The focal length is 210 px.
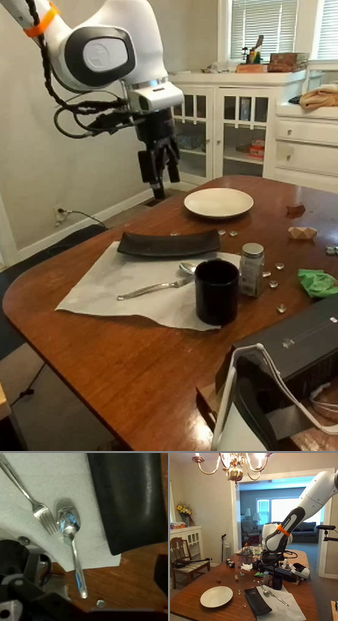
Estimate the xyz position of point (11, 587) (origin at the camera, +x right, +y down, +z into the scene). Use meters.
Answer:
(-0.037, 0.026, 0.107)

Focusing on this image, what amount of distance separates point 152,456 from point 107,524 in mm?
114

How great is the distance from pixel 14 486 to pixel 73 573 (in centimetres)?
19.6

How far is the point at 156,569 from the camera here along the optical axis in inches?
6.46

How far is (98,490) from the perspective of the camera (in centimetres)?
32.5

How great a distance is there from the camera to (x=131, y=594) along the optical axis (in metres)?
0.461

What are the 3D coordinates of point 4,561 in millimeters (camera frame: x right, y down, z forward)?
(-122, 38, 317)

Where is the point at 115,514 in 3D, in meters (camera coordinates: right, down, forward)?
(0.048, -0.035, 0.341)

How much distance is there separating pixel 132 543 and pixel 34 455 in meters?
0.207

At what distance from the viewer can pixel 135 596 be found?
0.465 meters

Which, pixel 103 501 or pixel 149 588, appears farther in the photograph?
pixel 149 588

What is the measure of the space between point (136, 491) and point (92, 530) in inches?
3.78

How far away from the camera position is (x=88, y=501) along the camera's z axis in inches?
13.82

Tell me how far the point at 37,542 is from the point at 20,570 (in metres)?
0.068

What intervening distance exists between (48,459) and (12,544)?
152 mm

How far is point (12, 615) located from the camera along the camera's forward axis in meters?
0.111

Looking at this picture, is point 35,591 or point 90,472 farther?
point 90,472

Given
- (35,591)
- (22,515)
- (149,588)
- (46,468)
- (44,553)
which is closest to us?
(35,591)

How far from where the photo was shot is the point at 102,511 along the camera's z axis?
336 millimetres

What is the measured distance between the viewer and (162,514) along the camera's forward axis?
34.8cm

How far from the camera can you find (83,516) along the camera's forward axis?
1.186ft

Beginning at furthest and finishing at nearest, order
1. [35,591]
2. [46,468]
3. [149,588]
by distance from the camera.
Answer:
[149,588], [46,468], [35,591]
